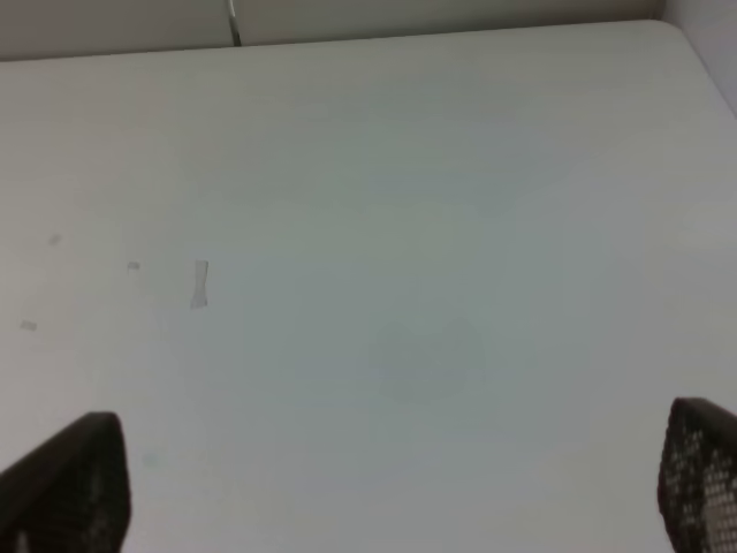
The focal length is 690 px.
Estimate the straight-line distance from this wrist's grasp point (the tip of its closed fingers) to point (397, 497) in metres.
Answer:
0.261

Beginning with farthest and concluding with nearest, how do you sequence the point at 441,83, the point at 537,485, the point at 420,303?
the point at 441,83, the point at 420,303, the point at 537,485

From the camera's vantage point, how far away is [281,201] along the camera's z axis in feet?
1.703

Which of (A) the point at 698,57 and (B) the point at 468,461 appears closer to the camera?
(B) the point at 468,461

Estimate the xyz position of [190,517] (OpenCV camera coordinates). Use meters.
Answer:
(-0.092, 0.125, 0.368)

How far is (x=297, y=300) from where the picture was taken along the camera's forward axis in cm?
45.8

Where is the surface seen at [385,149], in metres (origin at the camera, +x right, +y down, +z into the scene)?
(0.016, -0.104, 0.555)

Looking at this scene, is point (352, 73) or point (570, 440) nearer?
point (570, 440)

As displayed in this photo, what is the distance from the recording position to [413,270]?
18.52 inches

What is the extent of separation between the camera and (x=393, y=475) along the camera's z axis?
0.375 meters

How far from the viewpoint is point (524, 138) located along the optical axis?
21.92 inches

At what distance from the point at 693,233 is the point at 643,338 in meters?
0.104

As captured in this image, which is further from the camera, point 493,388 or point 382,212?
point 382,212

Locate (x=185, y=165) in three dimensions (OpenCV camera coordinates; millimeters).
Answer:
(-140, -90, 546)

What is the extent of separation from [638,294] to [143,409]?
312 mm

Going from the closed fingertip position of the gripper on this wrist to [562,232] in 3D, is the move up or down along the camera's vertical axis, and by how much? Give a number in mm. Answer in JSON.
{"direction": "up", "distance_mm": 64}

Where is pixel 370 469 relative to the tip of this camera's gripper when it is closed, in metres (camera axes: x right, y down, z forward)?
(-0.002, 0.072, 0.259)

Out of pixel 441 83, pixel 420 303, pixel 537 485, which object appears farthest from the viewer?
pixel 441 83

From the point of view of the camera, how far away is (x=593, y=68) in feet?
2.020

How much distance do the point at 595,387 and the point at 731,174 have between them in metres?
0.227

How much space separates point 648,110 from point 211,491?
0.450 m

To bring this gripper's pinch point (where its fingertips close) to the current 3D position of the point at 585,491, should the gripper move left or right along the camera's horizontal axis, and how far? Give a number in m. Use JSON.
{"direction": "right", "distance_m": 0.109}

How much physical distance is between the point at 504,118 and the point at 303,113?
16.8cm

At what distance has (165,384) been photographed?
411 millimetres

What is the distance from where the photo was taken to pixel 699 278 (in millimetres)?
452

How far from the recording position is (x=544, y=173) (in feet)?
1.733

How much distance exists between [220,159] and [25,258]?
15.9cm
